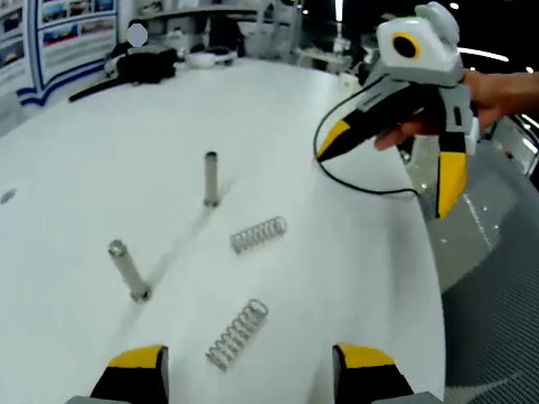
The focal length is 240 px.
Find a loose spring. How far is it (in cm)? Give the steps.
Location: (237, 334)
Opposite edges: (227, 325), (249, 343)
Span in pixels = √((249 - 227)² + (343 - 325)²) = 28 px
Physical span ≈ 1.9 cm
Depth = focal length · physical span / span in pixels = 240 · 1.9 / 28 = 16.3 cm
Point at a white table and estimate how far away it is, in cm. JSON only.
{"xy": [366, 264], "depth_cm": 20.4}
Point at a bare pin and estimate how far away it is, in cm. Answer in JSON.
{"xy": [125, 272], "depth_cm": 13.5}
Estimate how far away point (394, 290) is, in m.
0.186
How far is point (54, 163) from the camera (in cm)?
28.6
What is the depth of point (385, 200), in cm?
27.9
